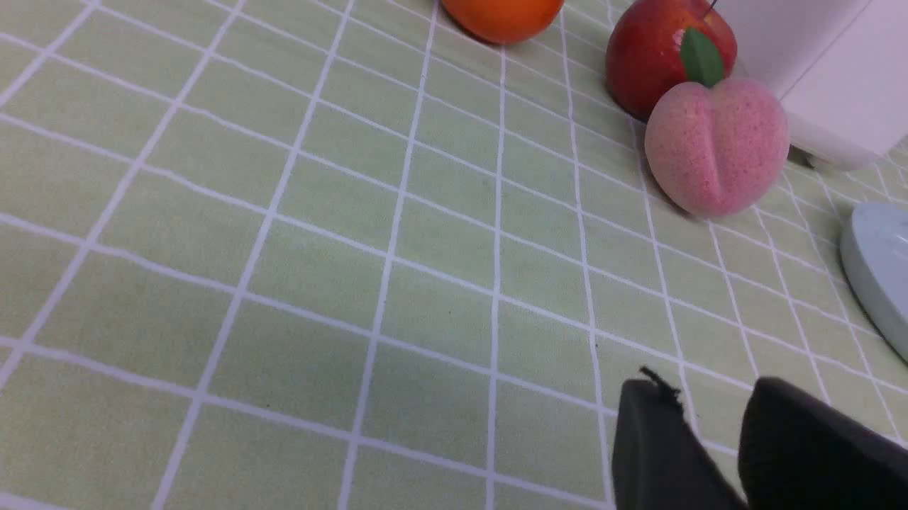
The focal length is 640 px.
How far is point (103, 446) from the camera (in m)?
0.169
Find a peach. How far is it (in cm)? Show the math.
Location: (717, 128)
Endpoints: (712, 88), (722, 215)
Size in pixels = sqrt((722 - 712)^2 + (215 - 88)^2) = 127 px
True size: about 7.0 cm
Distance from the camera = focal length * true size / size in pixels = 640 * 7.0 / 127 = 35.3 cm
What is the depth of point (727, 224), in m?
0.398
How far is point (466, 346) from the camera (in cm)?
24.3
